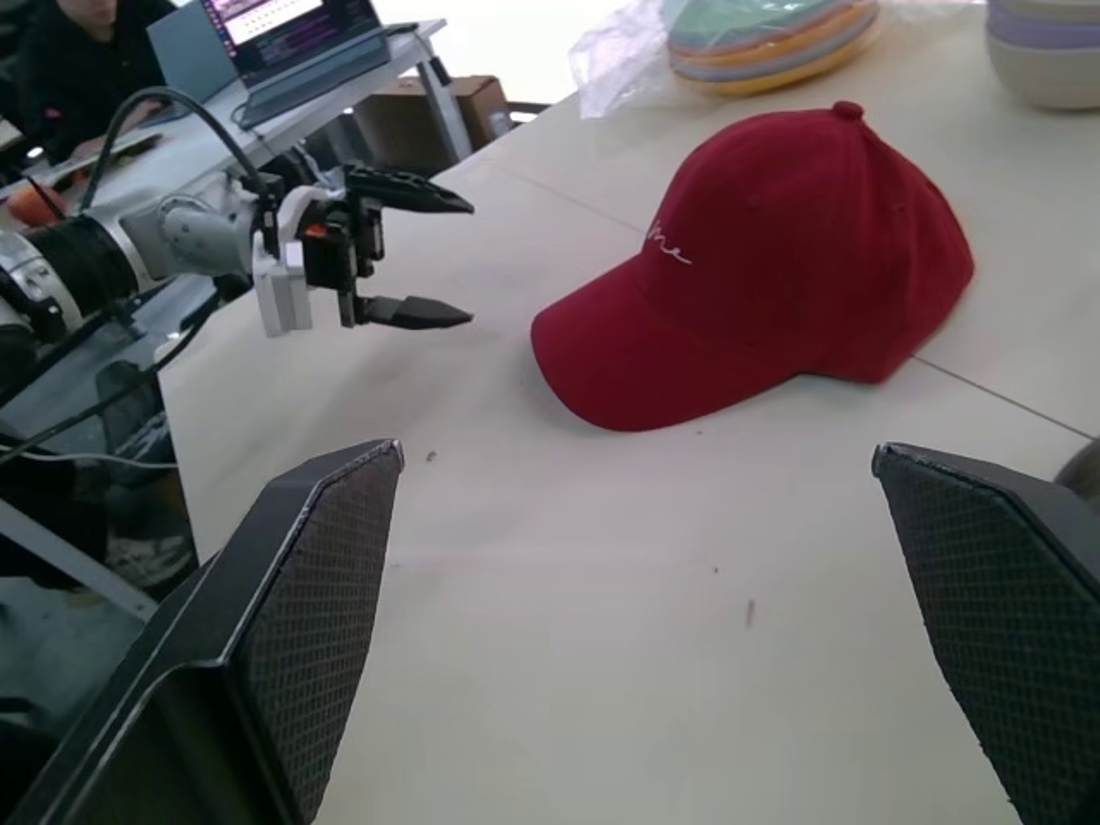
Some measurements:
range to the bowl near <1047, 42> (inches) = 16
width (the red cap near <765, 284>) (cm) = 13
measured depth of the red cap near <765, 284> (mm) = 347
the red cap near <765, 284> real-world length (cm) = 20
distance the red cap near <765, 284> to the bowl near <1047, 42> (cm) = 27
